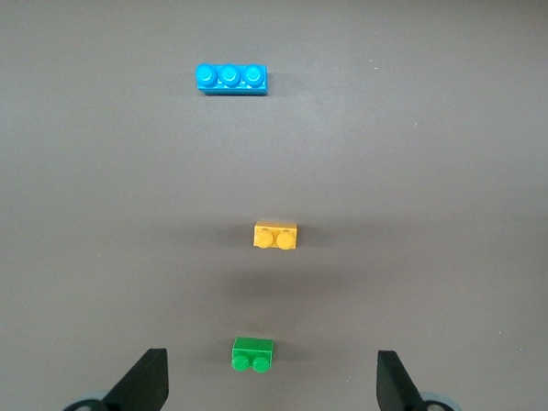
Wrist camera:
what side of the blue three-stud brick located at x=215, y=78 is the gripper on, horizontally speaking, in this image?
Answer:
right
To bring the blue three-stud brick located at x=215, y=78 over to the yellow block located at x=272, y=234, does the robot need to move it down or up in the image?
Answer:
down
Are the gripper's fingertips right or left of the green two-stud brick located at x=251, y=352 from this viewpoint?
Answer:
right
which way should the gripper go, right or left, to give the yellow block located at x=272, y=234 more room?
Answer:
right
